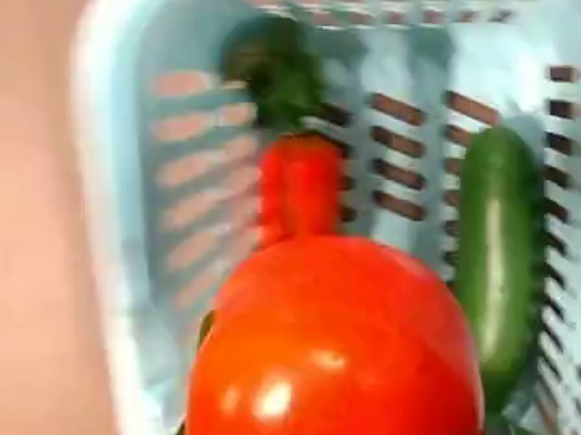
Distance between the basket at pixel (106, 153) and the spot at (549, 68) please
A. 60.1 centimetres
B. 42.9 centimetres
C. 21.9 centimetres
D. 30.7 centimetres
C
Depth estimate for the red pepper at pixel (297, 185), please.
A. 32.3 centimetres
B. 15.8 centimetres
A
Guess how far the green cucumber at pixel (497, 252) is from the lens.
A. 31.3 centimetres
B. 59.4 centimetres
A
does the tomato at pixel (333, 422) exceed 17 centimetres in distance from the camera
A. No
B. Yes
A
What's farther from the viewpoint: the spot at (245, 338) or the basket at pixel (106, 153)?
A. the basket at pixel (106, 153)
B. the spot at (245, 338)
A
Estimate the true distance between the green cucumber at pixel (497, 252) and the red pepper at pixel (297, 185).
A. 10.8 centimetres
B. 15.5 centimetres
A
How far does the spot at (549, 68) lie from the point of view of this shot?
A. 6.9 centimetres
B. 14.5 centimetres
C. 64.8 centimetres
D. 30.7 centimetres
D
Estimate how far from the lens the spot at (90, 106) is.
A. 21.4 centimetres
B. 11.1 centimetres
A
